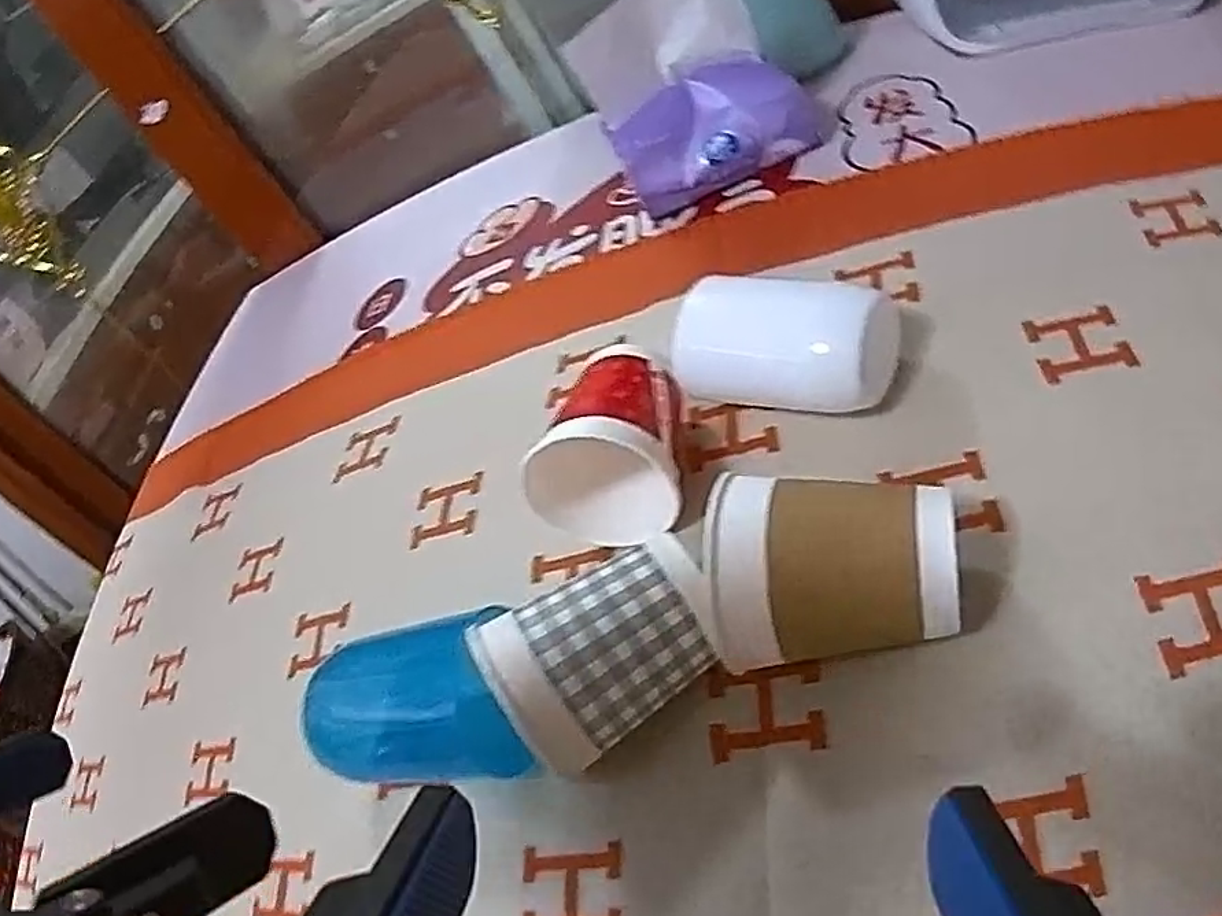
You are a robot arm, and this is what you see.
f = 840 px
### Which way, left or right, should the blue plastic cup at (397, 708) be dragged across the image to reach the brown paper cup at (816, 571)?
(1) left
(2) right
2

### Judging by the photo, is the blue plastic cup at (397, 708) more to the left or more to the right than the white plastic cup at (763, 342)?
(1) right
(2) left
2

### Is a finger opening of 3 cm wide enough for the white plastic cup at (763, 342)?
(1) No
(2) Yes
1

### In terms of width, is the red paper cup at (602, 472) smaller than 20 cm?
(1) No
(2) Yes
2

